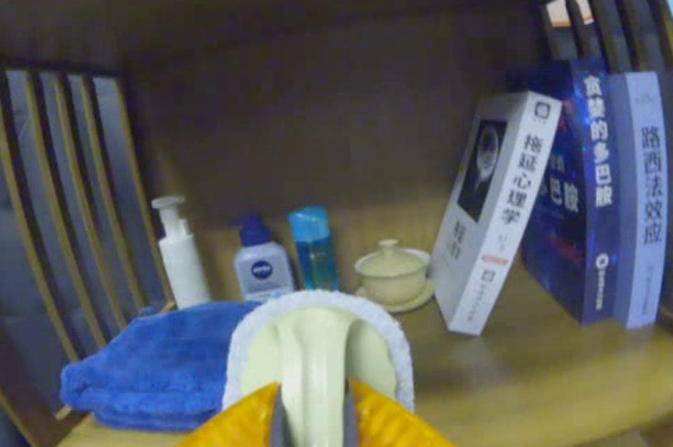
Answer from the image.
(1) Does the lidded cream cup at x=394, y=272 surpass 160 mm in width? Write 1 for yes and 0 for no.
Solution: 0
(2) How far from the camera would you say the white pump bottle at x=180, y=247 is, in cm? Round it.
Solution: 50 cm
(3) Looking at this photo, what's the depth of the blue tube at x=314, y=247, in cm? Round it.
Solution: 47 cm
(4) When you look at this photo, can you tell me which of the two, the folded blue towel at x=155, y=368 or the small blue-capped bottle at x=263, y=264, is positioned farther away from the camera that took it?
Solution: the small blue-capped bottle
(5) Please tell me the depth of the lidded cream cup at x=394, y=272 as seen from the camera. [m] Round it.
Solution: 0.45 m
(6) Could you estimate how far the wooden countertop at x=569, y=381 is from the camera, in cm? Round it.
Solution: 29 cm
